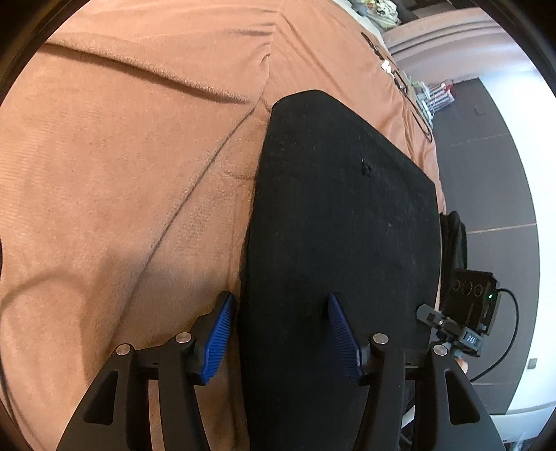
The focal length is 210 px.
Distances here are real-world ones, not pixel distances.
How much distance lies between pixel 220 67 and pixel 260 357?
21.0 centimetres

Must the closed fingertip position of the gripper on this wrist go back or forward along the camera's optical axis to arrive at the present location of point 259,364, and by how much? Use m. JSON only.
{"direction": "back", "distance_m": 0.029}

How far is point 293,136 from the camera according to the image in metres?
0.134

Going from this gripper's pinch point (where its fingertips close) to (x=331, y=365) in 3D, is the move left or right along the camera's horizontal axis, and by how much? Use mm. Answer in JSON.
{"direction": "right", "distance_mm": 35}

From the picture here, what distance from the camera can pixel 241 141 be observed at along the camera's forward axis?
137mm

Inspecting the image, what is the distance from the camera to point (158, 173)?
0.099 meters

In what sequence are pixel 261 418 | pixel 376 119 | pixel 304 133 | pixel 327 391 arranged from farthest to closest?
pixel 376 119 > pixel 304 133 > pixel 327 391 > pixel 261 418

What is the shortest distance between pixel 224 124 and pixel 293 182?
0.211 ft

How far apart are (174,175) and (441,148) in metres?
1.838

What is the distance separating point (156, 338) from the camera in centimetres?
9.3

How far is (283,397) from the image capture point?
100mm

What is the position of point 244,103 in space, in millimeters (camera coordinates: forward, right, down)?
(140, -26, -106)

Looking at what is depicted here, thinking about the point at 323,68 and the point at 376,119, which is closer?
the point at 323,68

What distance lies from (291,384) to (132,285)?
10.2 centimetres

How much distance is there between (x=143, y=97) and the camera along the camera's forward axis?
9.1cm

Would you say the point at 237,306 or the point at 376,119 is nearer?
the point at 237,306

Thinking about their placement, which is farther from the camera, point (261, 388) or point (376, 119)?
point (376, 119)

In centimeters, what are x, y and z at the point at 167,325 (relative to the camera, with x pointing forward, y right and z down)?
(9.8, -5.9, 4.6)

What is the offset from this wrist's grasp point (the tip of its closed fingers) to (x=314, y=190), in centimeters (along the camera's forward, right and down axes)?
(0.1, 2.3, -6.6)

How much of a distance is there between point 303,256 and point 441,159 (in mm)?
1750

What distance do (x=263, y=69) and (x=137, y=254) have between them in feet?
0.641

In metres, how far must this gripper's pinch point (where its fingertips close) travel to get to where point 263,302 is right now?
0.023

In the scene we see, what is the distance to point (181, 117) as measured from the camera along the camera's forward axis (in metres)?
0.108

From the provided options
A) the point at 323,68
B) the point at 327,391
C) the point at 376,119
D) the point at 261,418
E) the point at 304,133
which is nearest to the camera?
the point at 261,418

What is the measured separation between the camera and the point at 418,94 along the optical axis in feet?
3.285

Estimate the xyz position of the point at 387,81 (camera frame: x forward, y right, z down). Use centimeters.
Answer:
(38.9, 28.7, -41.3)

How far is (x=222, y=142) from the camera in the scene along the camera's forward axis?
0.126 m
